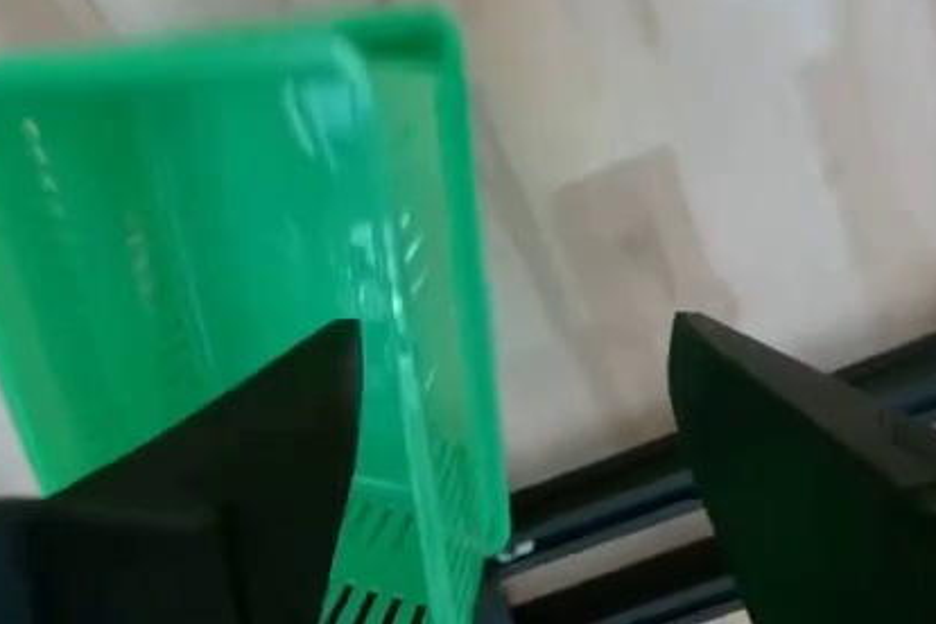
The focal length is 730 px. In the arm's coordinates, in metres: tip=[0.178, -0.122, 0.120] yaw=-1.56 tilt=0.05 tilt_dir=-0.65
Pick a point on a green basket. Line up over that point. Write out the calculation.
Green basket: pixel (200, 188)
Spot straight below the gripper: (473, 193)
Error right in the image ≈ -0.083 m
Error up in the image ≈ -0.010 m
Image right, in the arm's axes = (cos(yaw), sin(yaw)) = (cos(-1.56), sin(-1.56)) = (0.011, -1.000)
Image up, in the arm's axes = (-sin(yaw), cos(yaw)) = (1.000, 0.011)
Move = error right * image right + error up * image up = -0.083 * (0.011, -1.000) + (-0.010) * (1.000, 0.011) = (-0.011, 0.083) m
Goal = tip + move = (0.178, -0.122) + (-0.011, 0.083) = (0.167, -0.039) m
Length of the move = sqrt((-0.011)^2 + 0.083^2) = 0.084 m
Lined up to begin with (within 0.02 m)? 0.084 >= 0.02, so no
